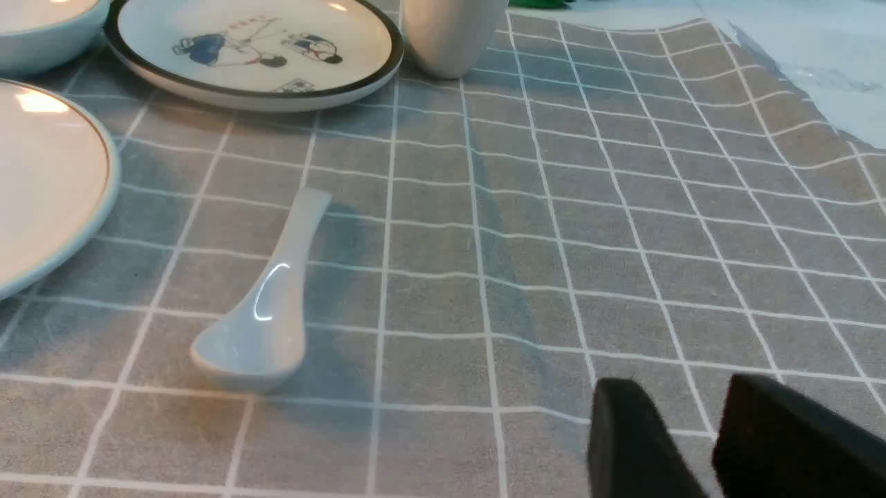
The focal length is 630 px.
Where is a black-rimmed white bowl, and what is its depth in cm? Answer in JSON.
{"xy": [268, 56], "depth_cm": 43.4}
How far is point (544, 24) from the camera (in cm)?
57.5
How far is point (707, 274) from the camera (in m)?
0.358
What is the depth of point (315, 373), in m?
0.262
